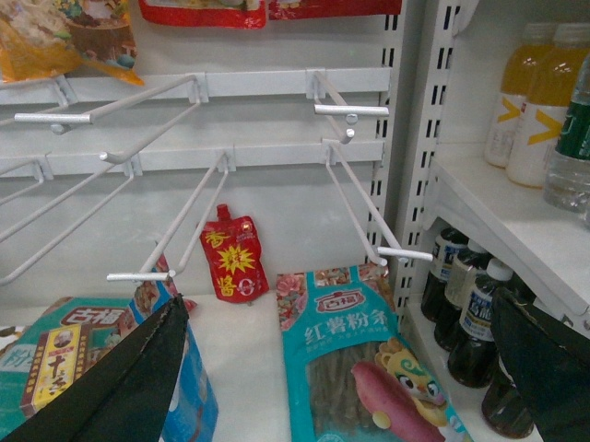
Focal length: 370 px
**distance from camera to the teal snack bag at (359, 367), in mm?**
About 470 millimeters from the camera.

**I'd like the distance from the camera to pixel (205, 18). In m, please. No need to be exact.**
0.42 meters.

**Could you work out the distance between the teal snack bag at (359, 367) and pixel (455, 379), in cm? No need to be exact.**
About 20 centimeters.

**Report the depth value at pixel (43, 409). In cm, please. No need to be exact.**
Somewhere near 6 centimeters.

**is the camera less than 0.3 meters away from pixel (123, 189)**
no

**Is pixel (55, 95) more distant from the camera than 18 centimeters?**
yes

